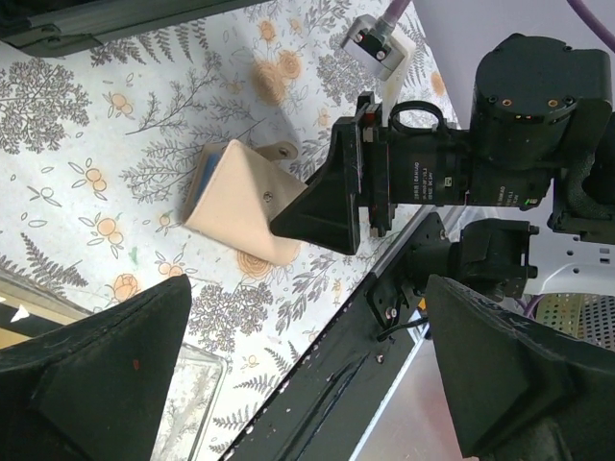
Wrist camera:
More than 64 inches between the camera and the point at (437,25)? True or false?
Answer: false
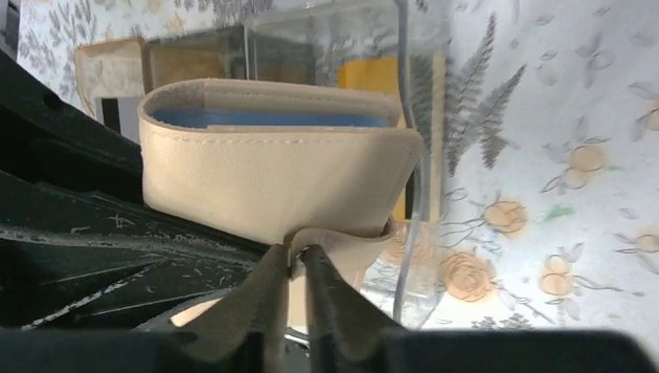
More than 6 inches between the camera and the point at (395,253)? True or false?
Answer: true
